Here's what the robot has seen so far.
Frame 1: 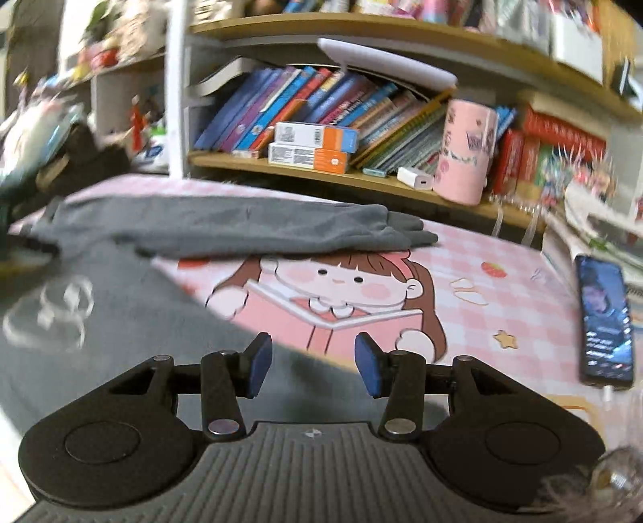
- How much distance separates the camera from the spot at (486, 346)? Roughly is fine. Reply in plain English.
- 220 mm or so.
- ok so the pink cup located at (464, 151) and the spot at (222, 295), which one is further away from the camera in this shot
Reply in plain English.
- The pink cup located at (464, 151) is further away.
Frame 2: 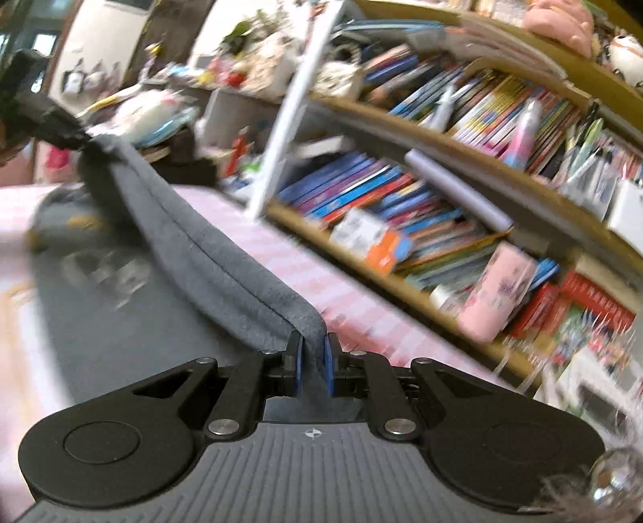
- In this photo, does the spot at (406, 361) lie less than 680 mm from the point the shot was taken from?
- yes
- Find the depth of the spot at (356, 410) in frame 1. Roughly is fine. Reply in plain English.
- I'd estimate 126 mm.
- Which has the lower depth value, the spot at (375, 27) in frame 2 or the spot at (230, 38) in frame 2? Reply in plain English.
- Pretty sure it's the spot at (375, 27) in frame 2.
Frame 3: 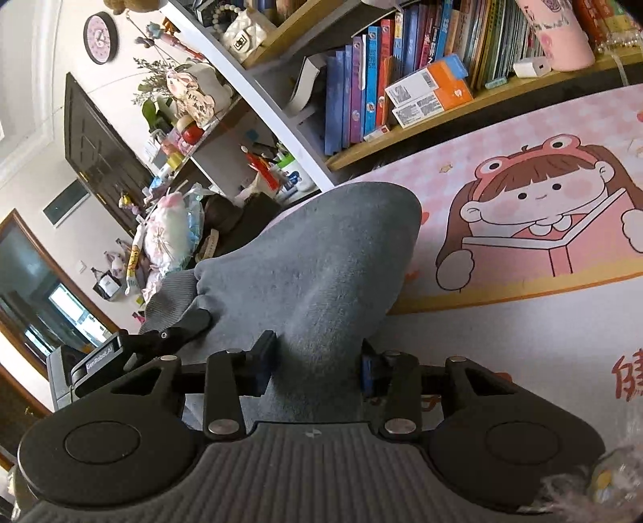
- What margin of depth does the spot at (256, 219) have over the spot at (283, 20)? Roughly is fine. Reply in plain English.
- Looks like 312 mm.
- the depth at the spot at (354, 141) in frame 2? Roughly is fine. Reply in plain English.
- Approximately 706 mm.
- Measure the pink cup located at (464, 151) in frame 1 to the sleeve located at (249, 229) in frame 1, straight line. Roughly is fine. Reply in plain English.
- My estimate is 336 mm.
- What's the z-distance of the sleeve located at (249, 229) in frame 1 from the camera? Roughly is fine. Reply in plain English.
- Somewhere near 342 mm.
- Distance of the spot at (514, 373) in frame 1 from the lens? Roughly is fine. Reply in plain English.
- Maybe 192 mm.
